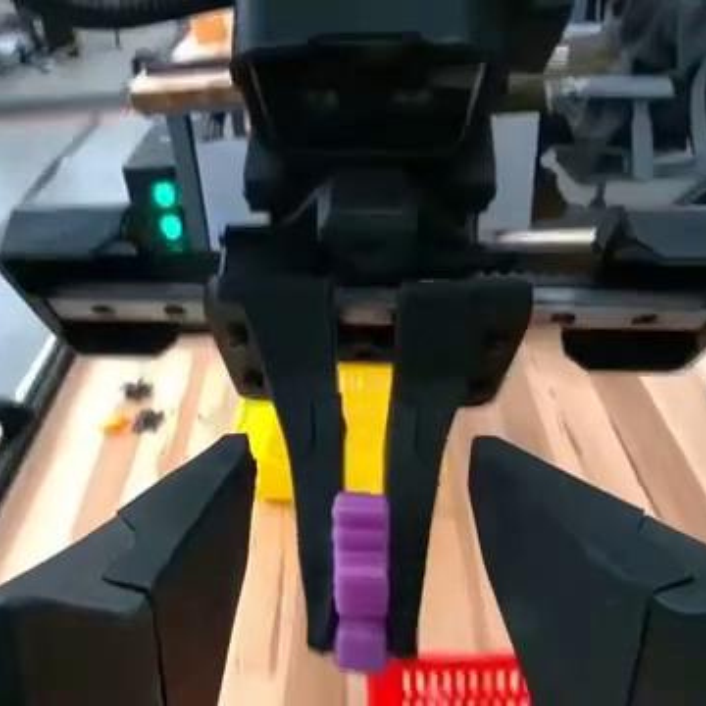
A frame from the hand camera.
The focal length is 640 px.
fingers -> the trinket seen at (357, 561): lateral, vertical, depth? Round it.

Left by 0.00m, then down by 0.02m, then forward by 0.00m.

